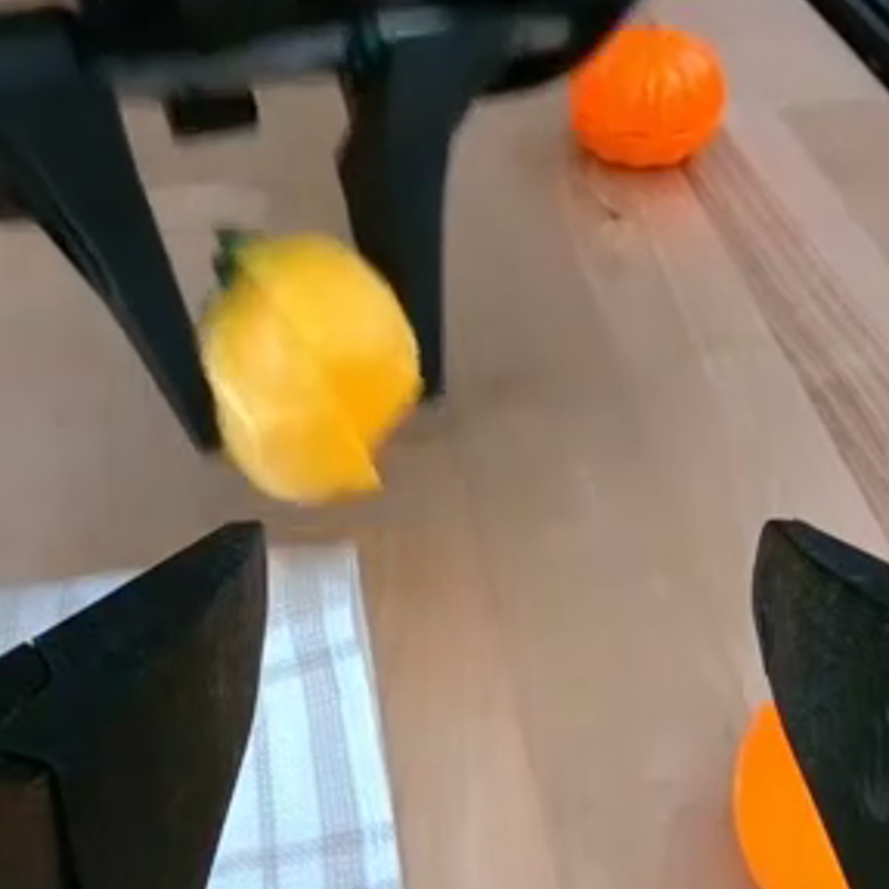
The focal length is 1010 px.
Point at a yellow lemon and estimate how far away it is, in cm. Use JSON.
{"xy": [311, 345], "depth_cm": 18.7}
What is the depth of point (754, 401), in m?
0.27
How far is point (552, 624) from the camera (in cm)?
22.3
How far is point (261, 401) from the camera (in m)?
0.19
